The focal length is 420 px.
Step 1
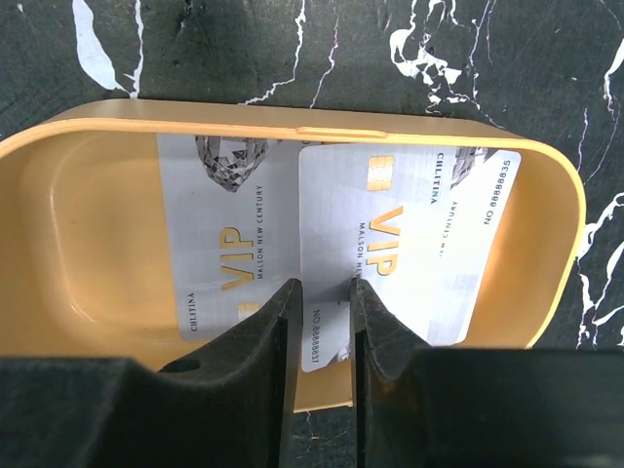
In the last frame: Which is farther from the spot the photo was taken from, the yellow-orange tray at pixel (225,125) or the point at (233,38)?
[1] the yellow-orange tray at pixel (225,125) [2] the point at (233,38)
2
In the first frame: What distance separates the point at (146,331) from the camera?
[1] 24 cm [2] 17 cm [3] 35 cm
2
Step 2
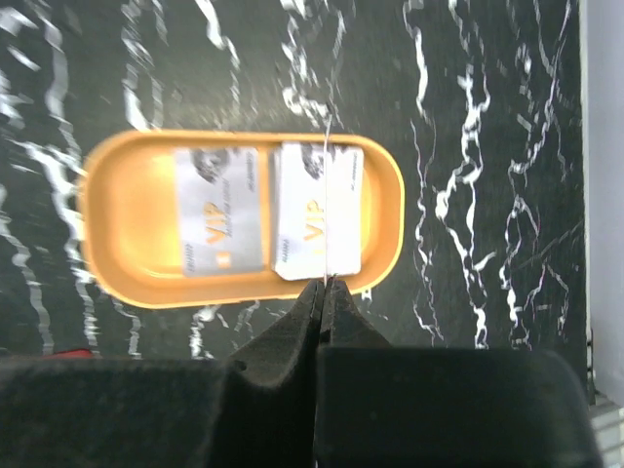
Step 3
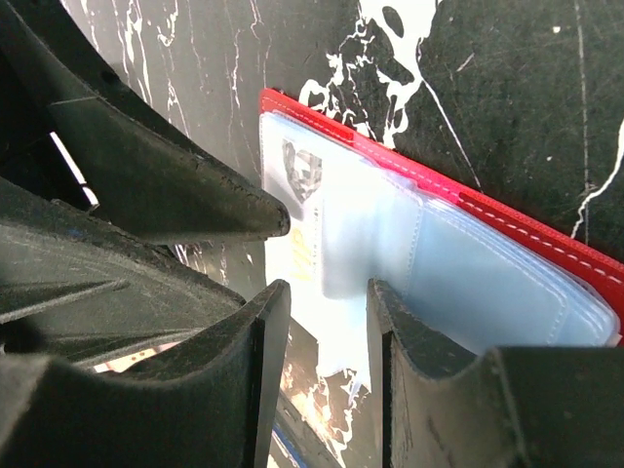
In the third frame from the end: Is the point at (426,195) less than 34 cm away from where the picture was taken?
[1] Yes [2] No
1
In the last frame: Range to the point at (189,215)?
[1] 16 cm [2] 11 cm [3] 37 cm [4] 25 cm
1
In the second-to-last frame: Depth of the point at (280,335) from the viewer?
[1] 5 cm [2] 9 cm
2
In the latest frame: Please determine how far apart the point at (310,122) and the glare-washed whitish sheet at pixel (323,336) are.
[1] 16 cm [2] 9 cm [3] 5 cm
2
